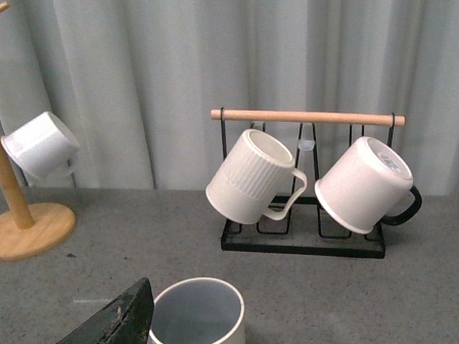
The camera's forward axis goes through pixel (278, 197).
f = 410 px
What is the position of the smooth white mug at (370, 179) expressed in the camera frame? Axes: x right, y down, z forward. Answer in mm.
(104, -20, 463)
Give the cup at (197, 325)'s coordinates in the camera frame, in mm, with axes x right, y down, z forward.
(-82, 129, 411)
